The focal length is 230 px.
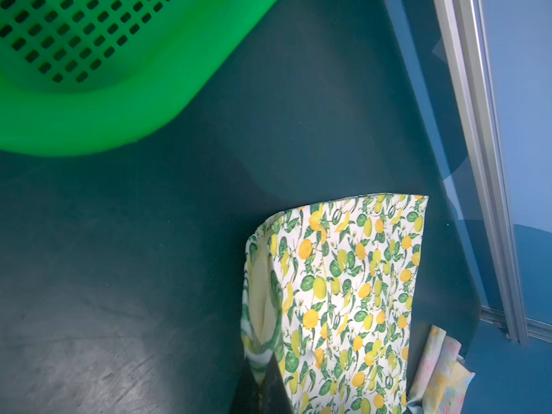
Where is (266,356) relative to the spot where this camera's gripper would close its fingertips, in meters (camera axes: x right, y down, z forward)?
(0.003, -0.002, -0.009)

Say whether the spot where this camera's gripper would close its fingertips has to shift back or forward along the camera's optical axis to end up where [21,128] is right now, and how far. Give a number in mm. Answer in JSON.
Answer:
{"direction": "back", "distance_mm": 20}

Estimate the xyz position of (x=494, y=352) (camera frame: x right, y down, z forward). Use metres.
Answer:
(0.601, 0.375, 0.668)

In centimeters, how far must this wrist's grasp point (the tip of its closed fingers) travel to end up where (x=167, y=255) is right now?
11.8

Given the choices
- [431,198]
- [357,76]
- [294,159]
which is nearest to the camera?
[294,159]

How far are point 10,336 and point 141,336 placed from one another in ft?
0.244

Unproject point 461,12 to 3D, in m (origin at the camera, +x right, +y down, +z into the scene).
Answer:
(0.197, -0.194, 0.270)

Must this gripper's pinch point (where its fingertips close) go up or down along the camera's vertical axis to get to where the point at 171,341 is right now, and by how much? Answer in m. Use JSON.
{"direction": "down", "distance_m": 0.052}

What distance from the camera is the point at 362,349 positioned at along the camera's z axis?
33.0 centimetres

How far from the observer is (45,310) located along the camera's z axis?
13.6cm

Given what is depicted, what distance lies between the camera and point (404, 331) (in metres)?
0.403

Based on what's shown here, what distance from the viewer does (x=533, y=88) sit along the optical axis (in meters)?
0.318

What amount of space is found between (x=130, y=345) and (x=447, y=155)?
542mm

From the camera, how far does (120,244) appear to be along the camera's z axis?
0.159 m

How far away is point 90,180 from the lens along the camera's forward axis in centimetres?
14.7

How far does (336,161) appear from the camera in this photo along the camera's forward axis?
0.949 ft

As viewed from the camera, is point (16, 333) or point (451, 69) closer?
point (16, 333)

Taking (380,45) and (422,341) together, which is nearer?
(380,45)

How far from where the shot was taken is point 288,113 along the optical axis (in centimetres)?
24.1

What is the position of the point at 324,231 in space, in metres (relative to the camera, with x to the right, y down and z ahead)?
(0.054, 0.027, 0.271)

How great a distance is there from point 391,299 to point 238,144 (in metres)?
0.330

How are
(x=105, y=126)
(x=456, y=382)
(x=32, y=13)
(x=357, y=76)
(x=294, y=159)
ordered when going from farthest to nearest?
(x=456, y=382), (x=357, y=76), (x=294, y=159), (x=32, y=13), (x=105, y=126)

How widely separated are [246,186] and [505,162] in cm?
43.1

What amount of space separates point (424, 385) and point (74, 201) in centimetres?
62.3

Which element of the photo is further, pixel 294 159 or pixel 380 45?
pixel 380 45

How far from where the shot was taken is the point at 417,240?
409 millimetres

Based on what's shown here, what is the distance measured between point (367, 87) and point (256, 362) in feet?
1.084
